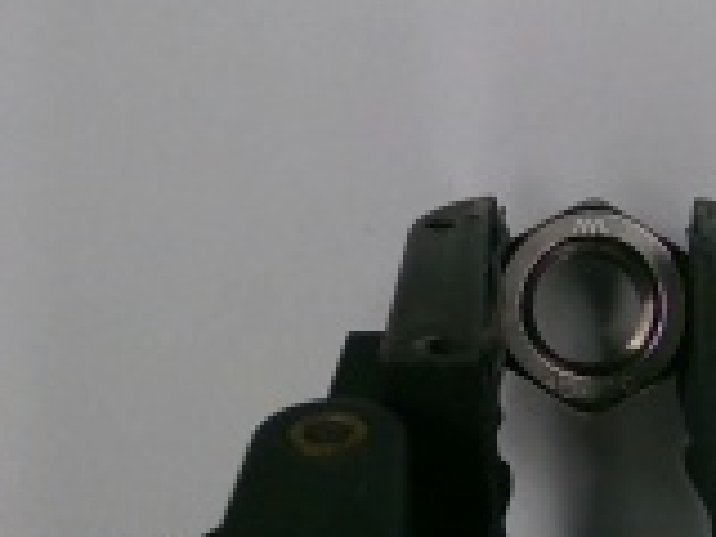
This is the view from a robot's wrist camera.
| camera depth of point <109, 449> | 13.4 centimeters |
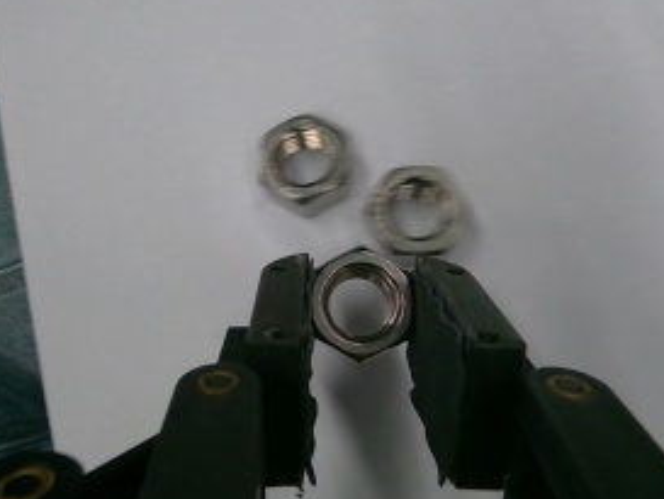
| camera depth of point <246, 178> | 13.8 centimeters |
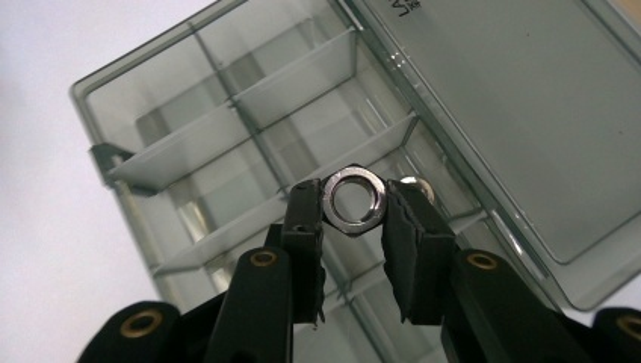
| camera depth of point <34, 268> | 18.4 centimeters |
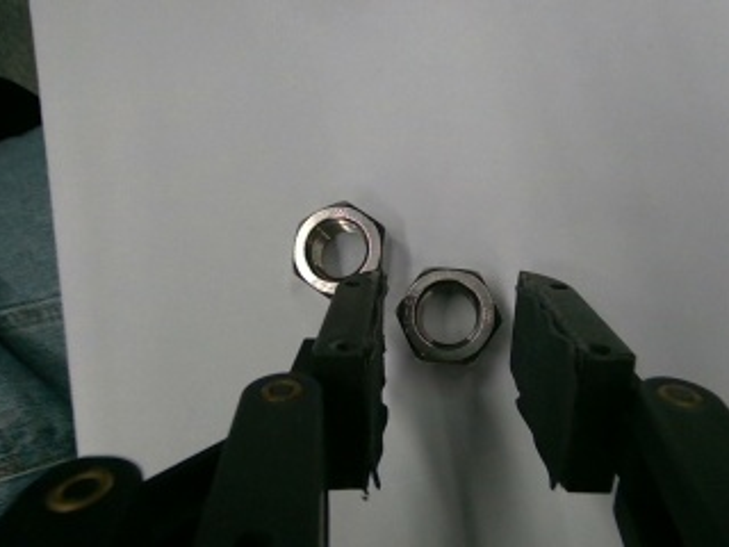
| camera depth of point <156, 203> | 13.9 centimeters |
